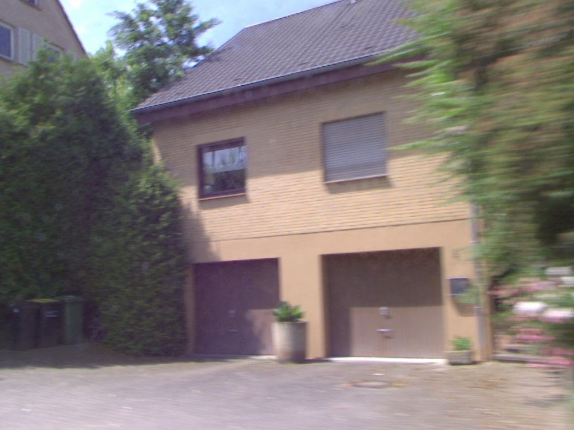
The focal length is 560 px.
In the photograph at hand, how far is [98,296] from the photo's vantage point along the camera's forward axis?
1291 centimetres

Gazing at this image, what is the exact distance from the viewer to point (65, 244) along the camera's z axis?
41.9 feet

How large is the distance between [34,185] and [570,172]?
10434 millimetres

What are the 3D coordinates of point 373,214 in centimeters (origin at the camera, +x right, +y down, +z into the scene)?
(173, 1, 1169)

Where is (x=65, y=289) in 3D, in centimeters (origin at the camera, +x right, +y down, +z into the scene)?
(-530, 170, 1290)

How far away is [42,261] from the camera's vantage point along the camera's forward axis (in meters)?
12.2

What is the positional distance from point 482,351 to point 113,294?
303 inches

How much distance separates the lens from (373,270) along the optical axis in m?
11.9

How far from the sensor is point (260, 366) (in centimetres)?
1065

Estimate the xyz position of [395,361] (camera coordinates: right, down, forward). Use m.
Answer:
(2.16, 2.82, 11.32)

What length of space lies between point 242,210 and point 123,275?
9.96ft

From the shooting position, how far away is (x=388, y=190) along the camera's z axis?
38.2ft

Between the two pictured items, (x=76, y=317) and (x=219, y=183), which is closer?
(x=76, y=317)

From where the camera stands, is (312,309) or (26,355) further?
(312,309)

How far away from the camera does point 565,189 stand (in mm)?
4501

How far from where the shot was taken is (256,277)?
13.0m

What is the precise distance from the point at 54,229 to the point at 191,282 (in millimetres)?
3427

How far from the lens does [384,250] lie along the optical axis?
1151cm

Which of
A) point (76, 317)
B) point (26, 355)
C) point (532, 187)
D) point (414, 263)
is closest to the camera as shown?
point (532, 187)

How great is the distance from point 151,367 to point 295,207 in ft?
14.8

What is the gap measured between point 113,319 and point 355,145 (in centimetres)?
641

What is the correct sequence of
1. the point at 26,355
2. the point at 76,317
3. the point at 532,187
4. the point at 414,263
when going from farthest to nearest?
the point at 76,317 > the point at 414,263 > the point at 26,355 > the point at 532,187

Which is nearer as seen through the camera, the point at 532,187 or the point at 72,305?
the point at 532,187
